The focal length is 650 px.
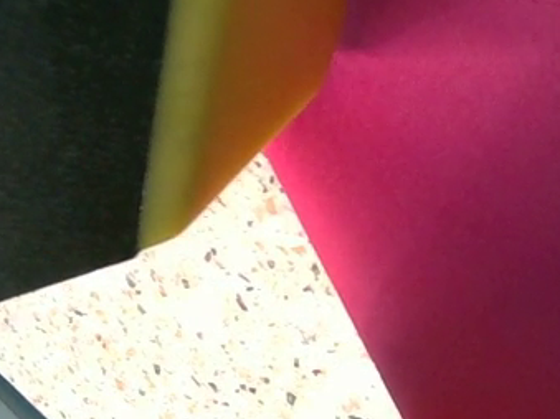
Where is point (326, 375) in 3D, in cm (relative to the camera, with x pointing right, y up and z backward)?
(0.9, -3.2, -12.5)

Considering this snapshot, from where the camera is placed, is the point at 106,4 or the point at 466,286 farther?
the point at 466,286

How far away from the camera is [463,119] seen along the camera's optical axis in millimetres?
87

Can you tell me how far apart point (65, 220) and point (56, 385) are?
0.171 m

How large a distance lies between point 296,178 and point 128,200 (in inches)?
1.94

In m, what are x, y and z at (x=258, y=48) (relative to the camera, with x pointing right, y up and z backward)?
(-0.002, 0.017, -0.067)

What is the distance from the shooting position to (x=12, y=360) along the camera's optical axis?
236 millimetres

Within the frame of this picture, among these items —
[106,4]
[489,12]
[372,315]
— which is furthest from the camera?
[372,315]

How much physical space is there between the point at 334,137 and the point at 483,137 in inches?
0.97

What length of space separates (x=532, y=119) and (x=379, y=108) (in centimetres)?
2.3

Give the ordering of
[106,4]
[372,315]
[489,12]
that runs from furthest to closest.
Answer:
[372,315] > [489,12] > [106,4]

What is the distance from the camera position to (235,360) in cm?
14.3

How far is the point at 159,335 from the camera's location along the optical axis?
0.161 meters

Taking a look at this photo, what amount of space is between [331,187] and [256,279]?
0.031 meters

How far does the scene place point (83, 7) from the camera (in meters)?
0.052

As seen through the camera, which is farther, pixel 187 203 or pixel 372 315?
pixel 372 315

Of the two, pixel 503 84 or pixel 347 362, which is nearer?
pixel 503 84

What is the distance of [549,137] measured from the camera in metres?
0.080

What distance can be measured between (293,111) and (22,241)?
38mm

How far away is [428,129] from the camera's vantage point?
91mm

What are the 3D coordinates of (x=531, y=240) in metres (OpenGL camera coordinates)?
(0.034, -0.004, -0.086)

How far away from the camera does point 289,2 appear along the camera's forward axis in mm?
70

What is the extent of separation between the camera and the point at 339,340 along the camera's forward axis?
11.9cm
